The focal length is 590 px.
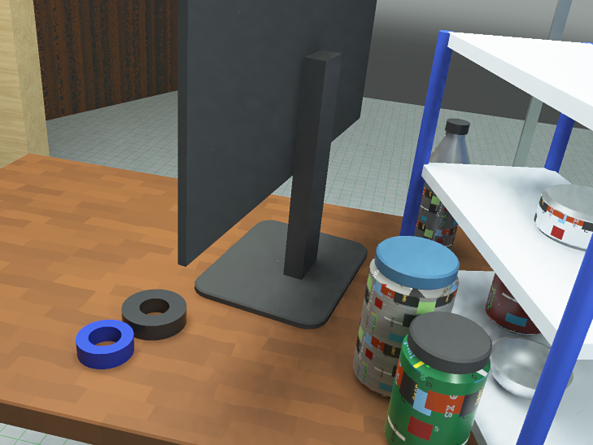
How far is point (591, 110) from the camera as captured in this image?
388mm

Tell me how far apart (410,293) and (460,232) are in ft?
1.44

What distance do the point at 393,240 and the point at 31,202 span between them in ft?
1.91

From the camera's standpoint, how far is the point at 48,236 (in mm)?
796

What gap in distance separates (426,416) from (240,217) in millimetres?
247

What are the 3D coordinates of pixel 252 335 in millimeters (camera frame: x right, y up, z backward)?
(-48, -124, -645)

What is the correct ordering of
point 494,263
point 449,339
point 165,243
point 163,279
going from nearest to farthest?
point 449,339, point 494,263, point 163,279, point 165,243

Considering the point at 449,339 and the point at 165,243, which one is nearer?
the point at 449,339

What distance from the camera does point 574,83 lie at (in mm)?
451

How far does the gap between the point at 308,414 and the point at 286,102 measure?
1.022 feet

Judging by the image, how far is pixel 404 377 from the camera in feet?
1.58

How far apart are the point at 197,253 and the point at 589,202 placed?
0.36 metres

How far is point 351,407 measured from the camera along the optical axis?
561 millimetres

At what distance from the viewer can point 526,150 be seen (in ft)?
8.54

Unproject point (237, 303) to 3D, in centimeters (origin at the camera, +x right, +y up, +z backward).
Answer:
(-6.9, -9.3, -68.3)

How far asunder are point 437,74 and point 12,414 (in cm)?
54.7

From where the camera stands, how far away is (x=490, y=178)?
68.0 cm

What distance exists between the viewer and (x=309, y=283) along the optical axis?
73.2 centimetres

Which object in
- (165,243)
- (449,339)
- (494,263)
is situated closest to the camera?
(449,339)

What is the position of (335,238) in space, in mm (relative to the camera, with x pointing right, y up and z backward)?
(56, -23, -844)

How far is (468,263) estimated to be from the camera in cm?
83.6

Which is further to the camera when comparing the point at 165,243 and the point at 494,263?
the point at 165,243

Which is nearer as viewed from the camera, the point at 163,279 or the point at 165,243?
the point at 163,279
